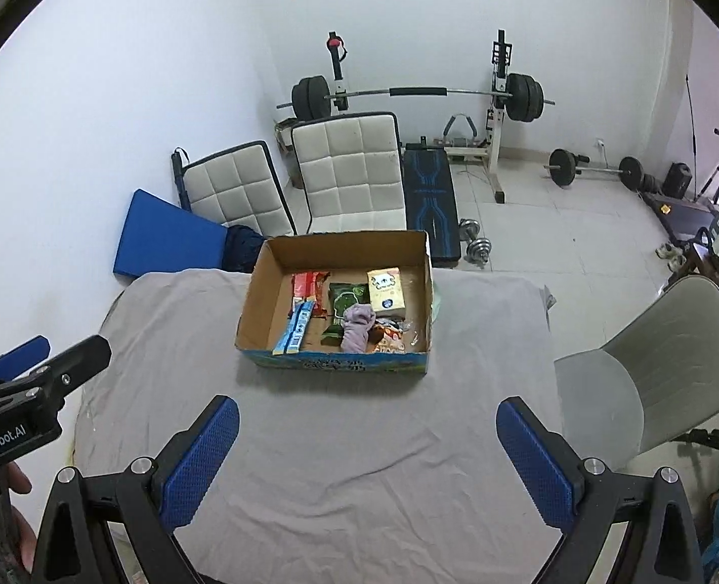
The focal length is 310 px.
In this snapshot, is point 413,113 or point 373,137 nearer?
point 373,137

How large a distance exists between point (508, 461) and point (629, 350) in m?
0.63

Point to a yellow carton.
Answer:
(385, 290)

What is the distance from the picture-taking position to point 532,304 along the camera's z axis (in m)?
0.58

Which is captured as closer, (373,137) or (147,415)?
(147,415)

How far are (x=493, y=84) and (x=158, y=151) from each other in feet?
5.78

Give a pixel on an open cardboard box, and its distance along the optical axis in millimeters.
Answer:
[253, 315], 577 millimeters

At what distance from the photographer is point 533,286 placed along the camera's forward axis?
23.89 inches

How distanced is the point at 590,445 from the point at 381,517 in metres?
0.62

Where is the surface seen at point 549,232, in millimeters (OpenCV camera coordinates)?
(1102, -362, 1582)

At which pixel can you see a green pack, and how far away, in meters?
(344, 303), 0.603 meters

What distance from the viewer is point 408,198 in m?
1.65

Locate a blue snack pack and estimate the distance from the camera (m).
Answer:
(296, 330), 0.522 m

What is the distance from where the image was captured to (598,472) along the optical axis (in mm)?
57

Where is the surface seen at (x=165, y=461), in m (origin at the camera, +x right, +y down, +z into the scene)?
(-0.055, 0.047, 0.067)

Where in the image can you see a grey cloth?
(177,330)

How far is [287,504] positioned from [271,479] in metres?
0.06

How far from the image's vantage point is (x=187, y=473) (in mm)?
69

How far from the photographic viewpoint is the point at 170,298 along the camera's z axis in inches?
28.98

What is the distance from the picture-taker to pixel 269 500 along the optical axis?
0.44 metres

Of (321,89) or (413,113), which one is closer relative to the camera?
(321,89)

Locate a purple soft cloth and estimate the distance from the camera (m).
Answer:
(356,328), 0.537 m

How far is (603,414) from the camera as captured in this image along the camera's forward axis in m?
0.64
